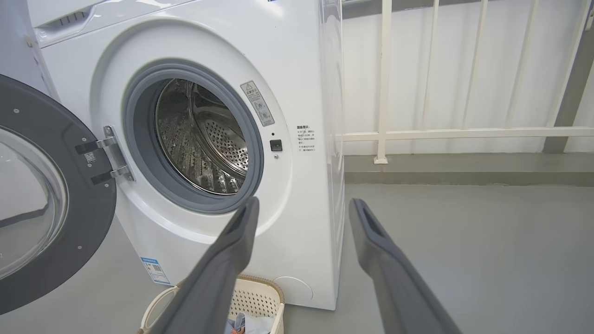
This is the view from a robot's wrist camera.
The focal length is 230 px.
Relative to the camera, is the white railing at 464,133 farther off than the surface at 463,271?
yes
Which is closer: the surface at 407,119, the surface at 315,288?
surface at 315,288
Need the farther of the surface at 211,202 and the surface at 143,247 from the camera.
surface at 143,247
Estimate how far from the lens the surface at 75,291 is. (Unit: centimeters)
70.6
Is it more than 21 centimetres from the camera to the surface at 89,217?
yes
